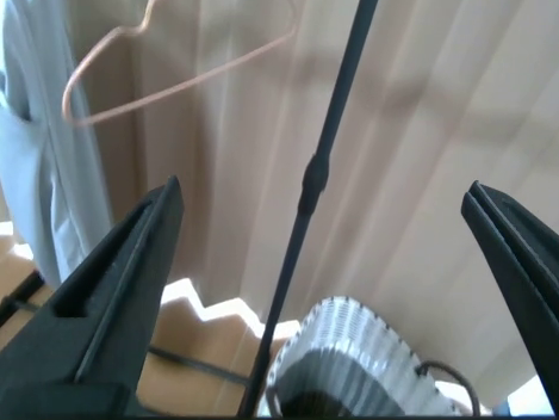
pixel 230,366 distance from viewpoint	109 centimetres.
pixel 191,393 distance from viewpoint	103 centimetres.
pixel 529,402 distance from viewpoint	99 centimetres.
